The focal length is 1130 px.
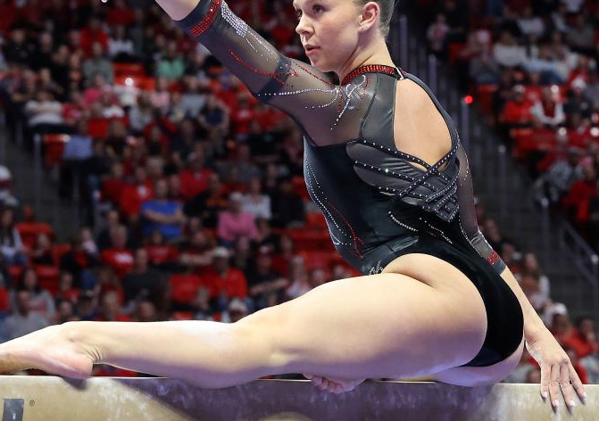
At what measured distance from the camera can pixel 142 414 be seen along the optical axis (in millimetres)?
2839

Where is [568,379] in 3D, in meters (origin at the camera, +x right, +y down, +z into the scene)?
(0.78, 0.49, 3.34)

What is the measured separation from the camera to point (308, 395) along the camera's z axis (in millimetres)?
3038

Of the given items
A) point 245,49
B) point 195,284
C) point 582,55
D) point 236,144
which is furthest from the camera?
point 582,55

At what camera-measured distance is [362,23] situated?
320cm

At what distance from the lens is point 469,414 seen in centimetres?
325

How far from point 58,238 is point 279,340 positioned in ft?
29.3

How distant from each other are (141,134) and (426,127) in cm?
936

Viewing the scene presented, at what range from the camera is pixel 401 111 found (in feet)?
10.0

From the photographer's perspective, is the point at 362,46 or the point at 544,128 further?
the point at 544,128

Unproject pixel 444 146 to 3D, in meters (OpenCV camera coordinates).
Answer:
(0.40, -0.18, 3.15)

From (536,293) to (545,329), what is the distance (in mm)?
7820

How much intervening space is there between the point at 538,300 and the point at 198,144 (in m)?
3.80

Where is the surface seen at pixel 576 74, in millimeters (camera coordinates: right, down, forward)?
(3679, -1812, 15147)

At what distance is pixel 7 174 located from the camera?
10.8 meters

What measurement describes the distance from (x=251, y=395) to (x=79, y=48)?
1101 cm

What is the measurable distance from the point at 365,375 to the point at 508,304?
0.49 meters

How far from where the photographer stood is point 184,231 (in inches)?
431

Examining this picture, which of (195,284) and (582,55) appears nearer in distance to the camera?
(195,284)

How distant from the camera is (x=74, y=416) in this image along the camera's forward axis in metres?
2.75

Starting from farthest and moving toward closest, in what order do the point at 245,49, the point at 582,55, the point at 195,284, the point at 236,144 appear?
the point at 582,55, the point at 236,144, the point at 195,284, the point at 245,49

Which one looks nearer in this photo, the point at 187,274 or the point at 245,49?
the point at 245,49

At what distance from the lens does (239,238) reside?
1095 centimetres
